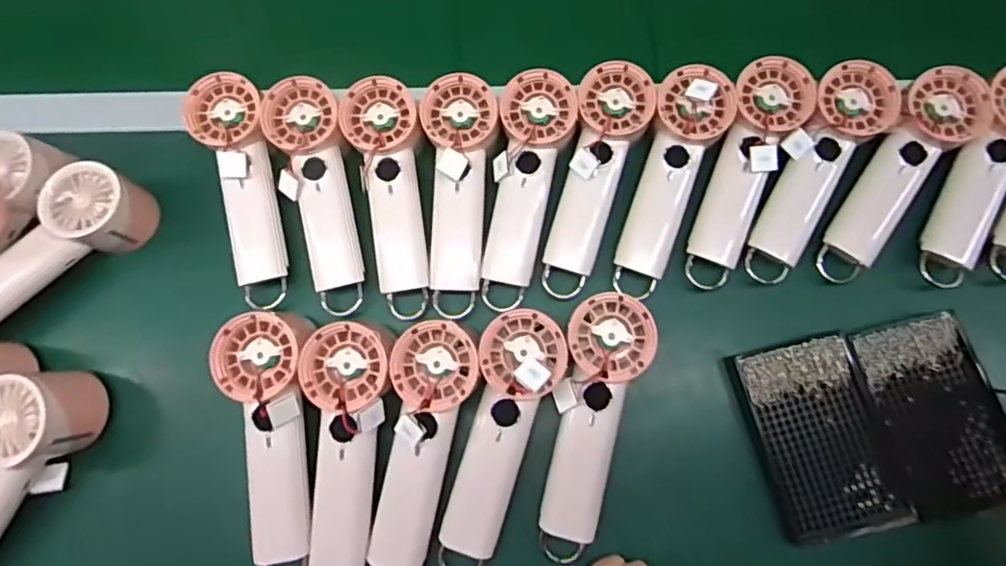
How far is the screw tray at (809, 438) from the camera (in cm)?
44.6
